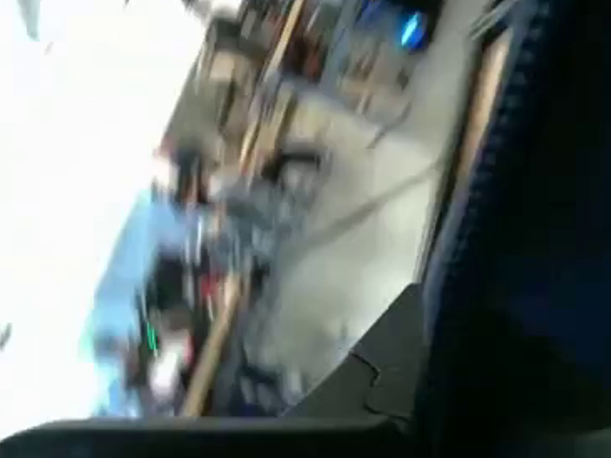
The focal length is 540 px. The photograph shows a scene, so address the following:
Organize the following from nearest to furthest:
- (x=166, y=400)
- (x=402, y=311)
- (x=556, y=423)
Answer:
(x=556, y=423)
(x=402, y=311)
(x=166, y=400)

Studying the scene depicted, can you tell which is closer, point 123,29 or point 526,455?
point 526,455

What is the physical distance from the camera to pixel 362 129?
13.435ft

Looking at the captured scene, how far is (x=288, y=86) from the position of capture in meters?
3.982

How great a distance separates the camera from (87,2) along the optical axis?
3.770m

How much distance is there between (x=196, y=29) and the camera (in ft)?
12.713

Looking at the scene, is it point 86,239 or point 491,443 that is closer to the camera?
point 491,443

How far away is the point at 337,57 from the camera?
156.13 inches

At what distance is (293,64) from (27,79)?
1.714 metres

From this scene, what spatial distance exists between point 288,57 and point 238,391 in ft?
7.606

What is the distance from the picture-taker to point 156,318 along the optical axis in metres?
3.895

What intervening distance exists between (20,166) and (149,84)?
96.4 centimetres

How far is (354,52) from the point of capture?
3.960 m

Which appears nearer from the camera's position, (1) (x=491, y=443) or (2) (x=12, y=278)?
(1) (x=491, y=443)

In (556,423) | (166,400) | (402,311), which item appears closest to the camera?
(556,423)

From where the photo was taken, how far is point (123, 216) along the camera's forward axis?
3.901 meters

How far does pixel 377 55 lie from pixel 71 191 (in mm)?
2308

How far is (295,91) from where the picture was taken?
3.995 meters

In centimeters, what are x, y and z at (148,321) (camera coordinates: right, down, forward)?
(-103.7, 62.2, 387.3)

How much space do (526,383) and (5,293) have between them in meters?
4.240

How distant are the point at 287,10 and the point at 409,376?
413.9 centimetres

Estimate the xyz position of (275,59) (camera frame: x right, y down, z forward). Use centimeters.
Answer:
(-20.5, -122.3, 394.6)

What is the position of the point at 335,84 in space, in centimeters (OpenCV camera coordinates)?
(23.1, -107.4, 400.8)
